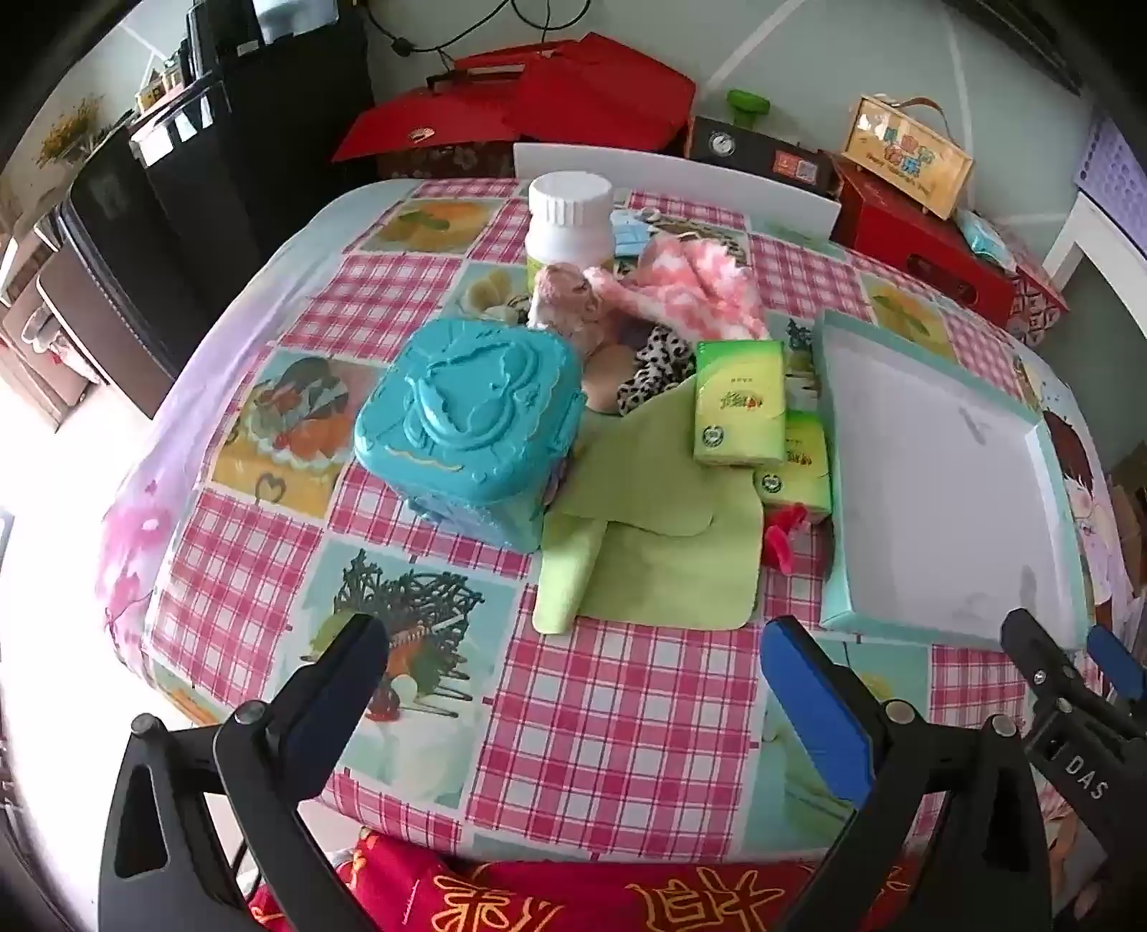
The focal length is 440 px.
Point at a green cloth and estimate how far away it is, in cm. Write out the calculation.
Location: (651, 535)
Opposite edges: (644, 403), (649, 625)
Apparent size = sqrt((649 - 644)^2 + (625 - 403)^2) = 222 px
Real size: about 10.7 cm
Distance from the camera = focal length * real size / apparent size = 440 * 10.7 / 222 = 21.2 cm
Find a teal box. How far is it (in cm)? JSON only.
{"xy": [472, 419], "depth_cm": 15.0}
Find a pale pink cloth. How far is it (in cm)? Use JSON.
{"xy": [687, 286], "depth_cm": 24.2}
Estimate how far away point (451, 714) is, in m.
0.180
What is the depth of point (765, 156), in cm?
36.3
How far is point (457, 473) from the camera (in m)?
0.146
